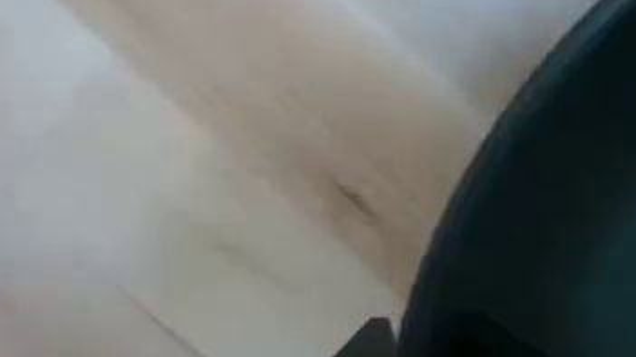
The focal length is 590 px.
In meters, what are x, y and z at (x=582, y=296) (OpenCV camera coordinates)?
(0.051, 0.023, 0.109)

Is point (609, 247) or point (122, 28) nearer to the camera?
point (609, 247)

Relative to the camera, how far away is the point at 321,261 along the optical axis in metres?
0.13

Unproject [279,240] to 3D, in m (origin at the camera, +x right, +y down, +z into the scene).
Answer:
(-0.008, 0.014, 0.133)

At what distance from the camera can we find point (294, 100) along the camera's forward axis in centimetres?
12.9

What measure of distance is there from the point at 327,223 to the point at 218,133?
0.03 m

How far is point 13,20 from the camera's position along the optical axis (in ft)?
0.44

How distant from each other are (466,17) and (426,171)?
33mm

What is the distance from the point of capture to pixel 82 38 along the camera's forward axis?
5.23 inches

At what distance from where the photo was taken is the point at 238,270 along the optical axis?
0.14 meters

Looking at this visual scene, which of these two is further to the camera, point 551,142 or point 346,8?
point 346,8

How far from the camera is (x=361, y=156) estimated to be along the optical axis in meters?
0.13

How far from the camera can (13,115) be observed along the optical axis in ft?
0.45

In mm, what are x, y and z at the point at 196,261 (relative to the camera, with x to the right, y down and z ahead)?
(-27, 19, 136)

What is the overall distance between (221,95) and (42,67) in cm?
3.9

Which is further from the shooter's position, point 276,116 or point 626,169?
point 276,116

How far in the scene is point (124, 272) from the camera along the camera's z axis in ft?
0.45

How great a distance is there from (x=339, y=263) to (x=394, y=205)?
1.8 centimetres

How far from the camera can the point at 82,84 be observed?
0.439 ft

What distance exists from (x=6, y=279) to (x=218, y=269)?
5.1 centimetres

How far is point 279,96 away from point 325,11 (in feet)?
0.07
